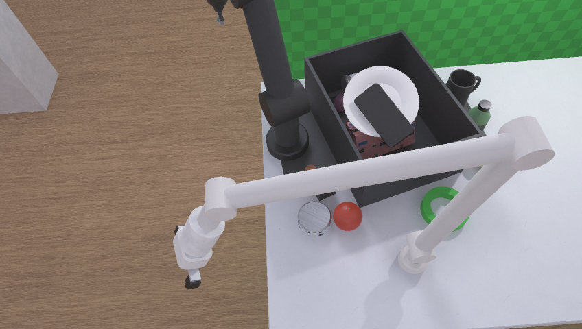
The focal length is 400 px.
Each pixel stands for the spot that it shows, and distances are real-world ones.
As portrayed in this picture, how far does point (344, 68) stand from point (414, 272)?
1.976 feet

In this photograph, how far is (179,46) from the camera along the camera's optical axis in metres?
2.776

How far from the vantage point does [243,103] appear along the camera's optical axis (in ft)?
8.101

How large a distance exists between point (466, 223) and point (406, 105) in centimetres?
33.3

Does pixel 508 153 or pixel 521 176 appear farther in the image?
pixel 521 176

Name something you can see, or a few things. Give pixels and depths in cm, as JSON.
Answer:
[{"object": "can", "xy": [314, 218], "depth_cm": 98.5}, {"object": "phone", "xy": [383, 115], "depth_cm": 99.9}, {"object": "mug", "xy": [463, 81], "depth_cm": 116.9}]

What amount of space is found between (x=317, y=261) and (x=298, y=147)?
317 mm

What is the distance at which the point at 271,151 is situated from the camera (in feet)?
3.636

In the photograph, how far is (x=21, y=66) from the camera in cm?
230.6

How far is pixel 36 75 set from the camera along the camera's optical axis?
243.9 cm

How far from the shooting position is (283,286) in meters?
0.934

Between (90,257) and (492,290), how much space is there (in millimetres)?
1815

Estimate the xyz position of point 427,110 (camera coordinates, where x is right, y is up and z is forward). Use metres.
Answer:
(0.386, 0.153, 1.131)

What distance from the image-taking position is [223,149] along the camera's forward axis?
229.4 centimetres

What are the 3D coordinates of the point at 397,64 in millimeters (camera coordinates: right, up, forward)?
(324, 305, 1218)

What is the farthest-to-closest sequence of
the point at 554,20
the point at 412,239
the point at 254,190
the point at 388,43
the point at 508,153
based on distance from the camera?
the point at 554,20, the point at 388,43, the point at 412,239, the point at 254,190, the point at 508,153

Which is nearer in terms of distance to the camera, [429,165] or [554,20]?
[429,165]

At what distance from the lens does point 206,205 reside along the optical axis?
63.8cm
